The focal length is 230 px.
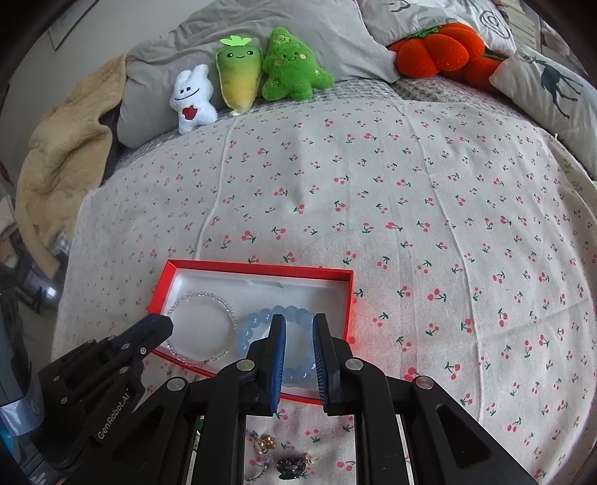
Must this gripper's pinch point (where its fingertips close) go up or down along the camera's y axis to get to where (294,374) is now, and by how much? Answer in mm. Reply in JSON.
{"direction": "down", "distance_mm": 40}

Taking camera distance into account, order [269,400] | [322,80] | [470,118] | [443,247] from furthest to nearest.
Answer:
[322,80]
[470,118]
[443,247]
[269,400]

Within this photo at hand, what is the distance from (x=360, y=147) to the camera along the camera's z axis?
0.278m

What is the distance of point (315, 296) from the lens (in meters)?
0.168

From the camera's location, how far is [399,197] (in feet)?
0.809

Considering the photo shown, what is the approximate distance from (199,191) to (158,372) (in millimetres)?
263

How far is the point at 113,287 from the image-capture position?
276mm

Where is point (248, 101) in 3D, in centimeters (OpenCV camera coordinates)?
(-12.0, -37.7, 43.3)

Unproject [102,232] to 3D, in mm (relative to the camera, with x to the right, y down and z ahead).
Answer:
(-457, -69, 386)

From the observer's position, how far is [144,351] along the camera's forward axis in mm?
119

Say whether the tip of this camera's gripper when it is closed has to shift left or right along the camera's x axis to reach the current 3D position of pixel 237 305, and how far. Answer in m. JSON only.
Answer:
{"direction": "left", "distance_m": 0.053}

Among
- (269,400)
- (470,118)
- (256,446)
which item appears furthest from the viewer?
(470,118)

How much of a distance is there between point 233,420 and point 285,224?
21.1cm

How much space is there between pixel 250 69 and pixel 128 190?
37.8cm

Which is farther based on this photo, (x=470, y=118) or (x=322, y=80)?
(x=322, y=80)

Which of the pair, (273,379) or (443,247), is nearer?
(273,379)

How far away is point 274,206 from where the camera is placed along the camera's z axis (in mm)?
269

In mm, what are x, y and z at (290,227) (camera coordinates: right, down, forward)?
(-10, -37, 241)

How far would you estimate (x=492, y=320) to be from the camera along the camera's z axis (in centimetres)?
15.2

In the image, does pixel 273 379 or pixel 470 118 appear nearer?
pixel 273 379

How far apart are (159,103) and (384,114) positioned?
59.8 centimetres

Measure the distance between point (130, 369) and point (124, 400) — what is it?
18mm

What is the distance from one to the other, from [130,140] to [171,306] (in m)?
0.729

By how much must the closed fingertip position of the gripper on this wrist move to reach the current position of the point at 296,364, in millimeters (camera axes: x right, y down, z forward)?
(-4, 35, 20)

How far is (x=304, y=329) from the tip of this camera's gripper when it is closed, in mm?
34

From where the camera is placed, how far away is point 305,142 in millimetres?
291

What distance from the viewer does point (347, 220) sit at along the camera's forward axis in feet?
0.785
